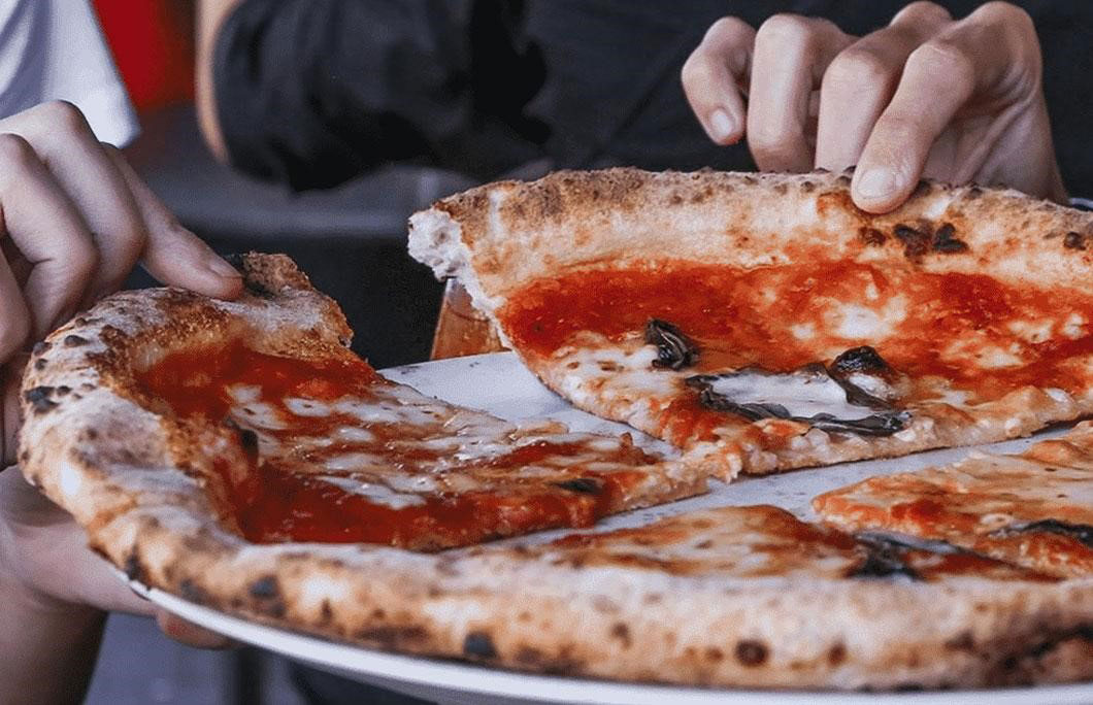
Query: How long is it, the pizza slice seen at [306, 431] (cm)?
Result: 15.1 cm.
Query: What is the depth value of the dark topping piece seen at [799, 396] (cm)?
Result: 57.1 cm.
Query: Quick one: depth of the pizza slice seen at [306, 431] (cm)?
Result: 53.2 cm.
